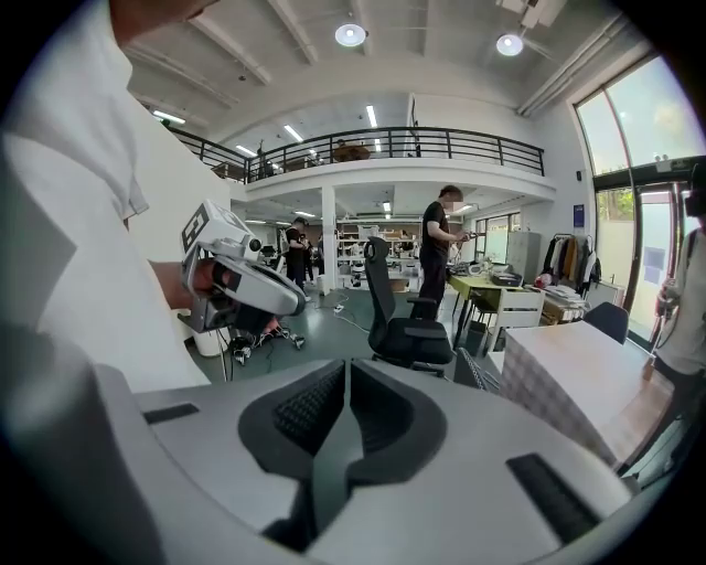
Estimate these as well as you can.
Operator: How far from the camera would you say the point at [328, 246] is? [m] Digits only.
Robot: 3.64
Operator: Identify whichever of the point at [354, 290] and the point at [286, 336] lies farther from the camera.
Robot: point at [354, 290]
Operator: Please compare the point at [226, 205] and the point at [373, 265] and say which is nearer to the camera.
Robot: point at [373, 265]
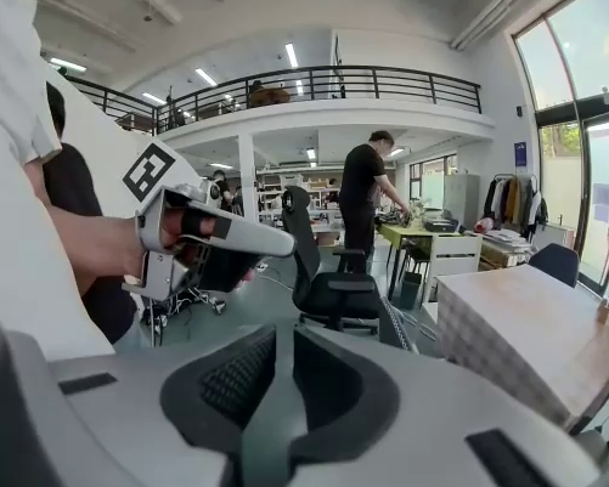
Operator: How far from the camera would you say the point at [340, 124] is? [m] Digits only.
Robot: 3.01
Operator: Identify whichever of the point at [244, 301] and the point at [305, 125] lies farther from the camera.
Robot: point at [305, 125]
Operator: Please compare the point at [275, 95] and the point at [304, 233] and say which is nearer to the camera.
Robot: point at [304, 233]
